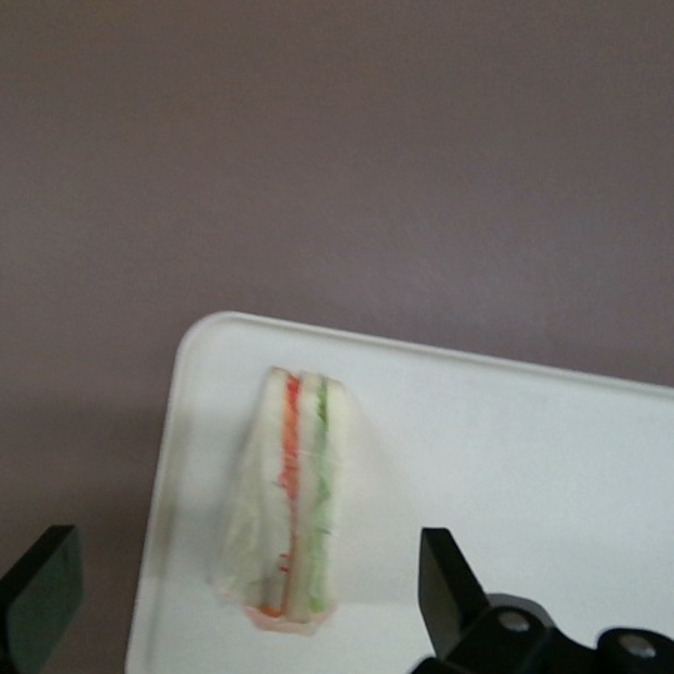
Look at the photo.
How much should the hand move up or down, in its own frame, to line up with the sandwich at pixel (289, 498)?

down by 7.2 centimetres

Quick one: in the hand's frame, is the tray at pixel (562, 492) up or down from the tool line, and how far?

down by 6.6 centimetres

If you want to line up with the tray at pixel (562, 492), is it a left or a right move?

right

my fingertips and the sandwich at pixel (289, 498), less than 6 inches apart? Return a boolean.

false

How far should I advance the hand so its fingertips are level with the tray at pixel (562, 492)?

18.0 centimetres

